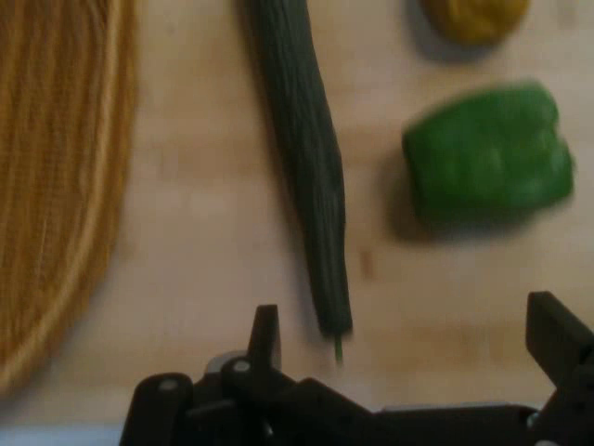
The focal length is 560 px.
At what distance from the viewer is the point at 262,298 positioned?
33.6 cm

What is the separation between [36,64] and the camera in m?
0.364

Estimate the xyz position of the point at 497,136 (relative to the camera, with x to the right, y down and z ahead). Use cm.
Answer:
(10.1, -4.4, 28.5)

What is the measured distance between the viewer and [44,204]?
0.346 meters

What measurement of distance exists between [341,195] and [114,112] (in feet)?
0.489

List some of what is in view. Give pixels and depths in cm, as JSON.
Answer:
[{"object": "green bell pepper", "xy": [487, 153], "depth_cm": 28.4}, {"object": "cucumber", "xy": [306, 177], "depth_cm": 31.9}, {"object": "woven basket", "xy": [56, 186], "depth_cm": 34.7}, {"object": "yellow-brown potato", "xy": [475, 17], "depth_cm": 32.3}]

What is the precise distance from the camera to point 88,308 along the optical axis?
0.348 metres

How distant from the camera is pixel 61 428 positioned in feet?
1.097

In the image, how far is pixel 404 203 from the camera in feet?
1.105

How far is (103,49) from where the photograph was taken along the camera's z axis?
359 millimetres

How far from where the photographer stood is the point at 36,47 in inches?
14.43

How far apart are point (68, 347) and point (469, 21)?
306 millimetres

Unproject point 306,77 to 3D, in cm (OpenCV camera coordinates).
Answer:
(0.5, -8.5, 32.9)

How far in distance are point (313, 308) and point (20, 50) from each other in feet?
0.824

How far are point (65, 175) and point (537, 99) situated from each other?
273 mm
